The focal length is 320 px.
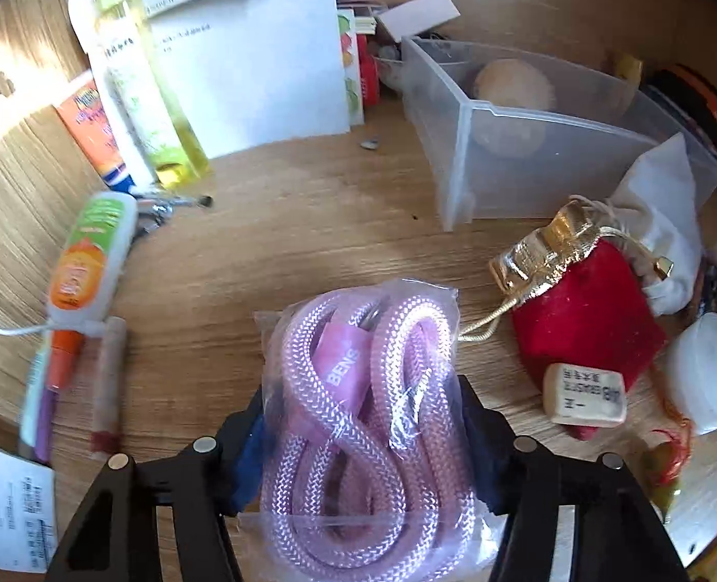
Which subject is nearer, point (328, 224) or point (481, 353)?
point (481, 353)

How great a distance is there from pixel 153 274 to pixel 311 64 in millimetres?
188

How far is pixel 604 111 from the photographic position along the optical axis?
222 mm

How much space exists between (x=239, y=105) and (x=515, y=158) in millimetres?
210

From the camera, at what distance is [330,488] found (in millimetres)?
82

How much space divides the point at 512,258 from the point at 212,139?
25.3 centimetres

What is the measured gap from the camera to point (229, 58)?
0.578 ft

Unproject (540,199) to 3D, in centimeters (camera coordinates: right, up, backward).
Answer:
(10.5, 5.4, -15.6)

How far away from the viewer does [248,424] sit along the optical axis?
8.4cm

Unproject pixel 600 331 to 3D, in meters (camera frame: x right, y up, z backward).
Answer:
(0.108, -0.017, -0.110)

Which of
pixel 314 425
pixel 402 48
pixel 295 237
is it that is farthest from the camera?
pixel 402 48

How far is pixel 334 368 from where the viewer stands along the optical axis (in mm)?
99

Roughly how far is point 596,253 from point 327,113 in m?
0.219

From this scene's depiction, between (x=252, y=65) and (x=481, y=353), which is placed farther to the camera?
(x=252, y=65)

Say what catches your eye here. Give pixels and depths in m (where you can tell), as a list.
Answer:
- red pouch [584, 320]: 0.113 m
- bagged pink cord [365, 433]

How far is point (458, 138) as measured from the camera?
123 millimetres

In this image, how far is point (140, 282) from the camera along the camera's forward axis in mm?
174

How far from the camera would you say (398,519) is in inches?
2.88
